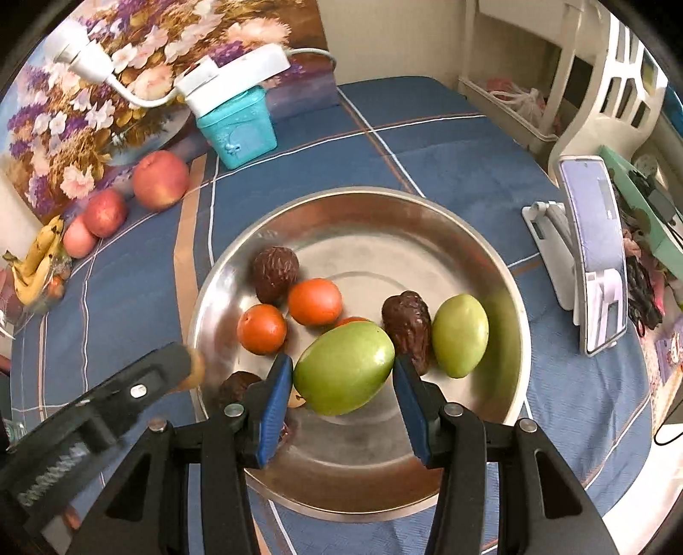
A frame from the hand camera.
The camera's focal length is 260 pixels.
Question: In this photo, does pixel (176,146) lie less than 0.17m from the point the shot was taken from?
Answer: no

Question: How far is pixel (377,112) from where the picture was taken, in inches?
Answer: Estimated at 11.3in.

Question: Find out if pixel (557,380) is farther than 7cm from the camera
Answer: yes

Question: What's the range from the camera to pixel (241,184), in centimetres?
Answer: Around 25.4cm.

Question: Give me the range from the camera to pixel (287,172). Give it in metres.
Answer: The camera is 0.252m from pixel (287,172).

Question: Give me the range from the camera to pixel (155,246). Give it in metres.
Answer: That's 0.240m.

